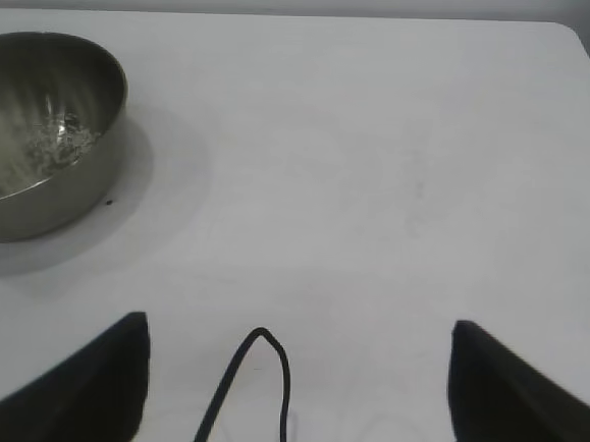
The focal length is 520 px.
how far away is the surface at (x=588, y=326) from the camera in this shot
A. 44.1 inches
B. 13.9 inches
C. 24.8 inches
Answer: B
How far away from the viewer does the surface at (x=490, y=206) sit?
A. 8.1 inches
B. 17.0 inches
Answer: B
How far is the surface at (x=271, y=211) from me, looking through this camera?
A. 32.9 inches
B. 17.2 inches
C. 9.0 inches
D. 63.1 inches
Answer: B
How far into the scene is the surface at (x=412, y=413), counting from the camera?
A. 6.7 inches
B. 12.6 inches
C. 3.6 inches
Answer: B
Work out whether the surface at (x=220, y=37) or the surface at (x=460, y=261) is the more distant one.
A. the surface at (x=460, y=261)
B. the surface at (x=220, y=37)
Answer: B
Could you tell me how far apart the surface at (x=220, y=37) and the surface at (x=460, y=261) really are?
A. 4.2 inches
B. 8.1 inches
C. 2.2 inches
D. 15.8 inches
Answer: D
